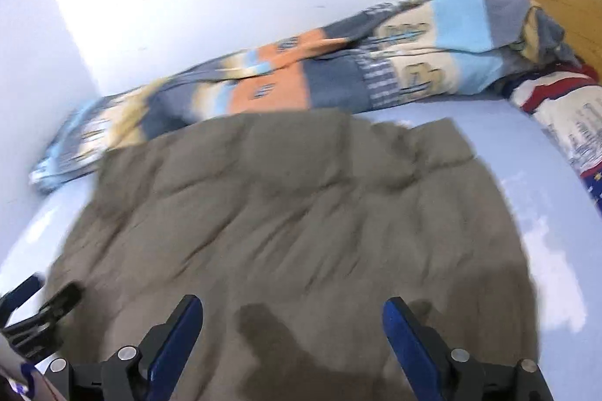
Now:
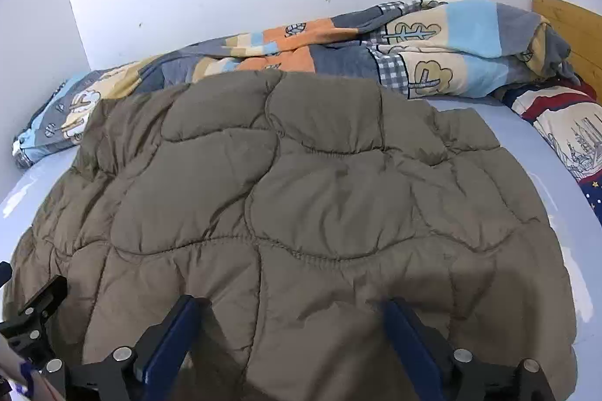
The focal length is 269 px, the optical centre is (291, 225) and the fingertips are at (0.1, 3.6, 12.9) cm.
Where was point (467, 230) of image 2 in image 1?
[411, 262]
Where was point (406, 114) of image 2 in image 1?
[370, 142]
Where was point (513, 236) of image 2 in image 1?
[465, 263]
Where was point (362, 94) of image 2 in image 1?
[324, 131]
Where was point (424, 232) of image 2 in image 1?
[363, 269]
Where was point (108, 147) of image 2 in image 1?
[114, 196]
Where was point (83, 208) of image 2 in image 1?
[98, 250]
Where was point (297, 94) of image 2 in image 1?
[265, 139]
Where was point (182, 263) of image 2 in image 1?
[163, 298]
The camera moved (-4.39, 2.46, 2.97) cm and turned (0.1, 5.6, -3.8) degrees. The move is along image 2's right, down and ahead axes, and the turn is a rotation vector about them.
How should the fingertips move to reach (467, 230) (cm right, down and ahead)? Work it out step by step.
In image 1: (411, 262)
Lens distortion: too large to triangulate
Depth ≈ 13.0 cm
Right of the camera ≈ 10.1 cm
Down from the camera ≈ 0.3 cm
From the fingertips = (right, down, depth) − fingertips = (10.1, 0.3, 13.0) − (0.1, 3.6, 12.9) = (10.0, -3.3, 0.1) cm
Would the fingertips close on that exact spot? no
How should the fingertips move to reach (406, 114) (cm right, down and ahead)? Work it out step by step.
In image 1: (370, 142)
Lens distortion: too large to triangulate
Depth ≈ 20.2 cm
Right of the camera ≈ 9.9 cm
Down from the camera ≈ -9.5 cm
From the fingertips = (right, down, depth) − fingertips = (9.9, -9.5, 20.2) − (0.1, 3.6, 12.9) = (9.8, -13.1, 7.3) cm
Would the fingertips close on that exact spot? no
